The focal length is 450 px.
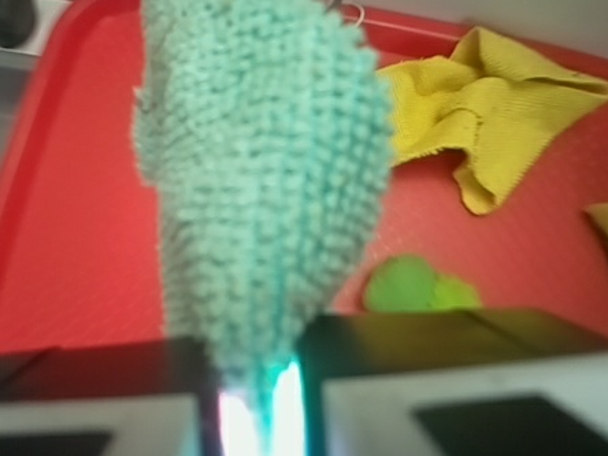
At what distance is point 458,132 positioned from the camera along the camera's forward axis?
23.3cm

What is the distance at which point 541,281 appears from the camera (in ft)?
0.845

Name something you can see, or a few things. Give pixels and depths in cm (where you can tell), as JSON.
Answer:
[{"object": "blue cloth", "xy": [256, 152]}, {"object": "red tray", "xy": [63, 223], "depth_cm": 26.3}]

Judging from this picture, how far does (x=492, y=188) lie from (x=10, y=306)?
28.5cm

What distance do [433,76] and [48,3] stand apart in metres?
0.283

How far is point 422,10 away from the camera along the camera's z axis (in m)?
0.276

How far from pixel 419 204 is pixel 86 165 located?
204 millimetres

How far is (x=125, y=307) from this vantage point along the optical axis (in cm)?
25.3

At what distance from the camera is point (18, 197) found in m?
0.262

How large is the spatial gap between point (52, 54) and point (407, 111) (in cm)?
23.0

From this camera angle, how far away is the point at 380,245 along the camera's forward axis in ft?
0.847

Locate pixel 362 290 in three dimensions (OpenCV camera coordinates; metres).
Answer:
(0.032, 0.034, 0.251)

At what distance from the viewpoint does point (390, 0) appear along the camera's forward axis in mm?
275

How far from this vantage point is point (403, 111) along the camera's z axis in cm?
26.5

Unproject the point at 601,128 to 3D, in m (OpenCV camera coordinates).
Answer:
(0.181, -0.060, 0.276)
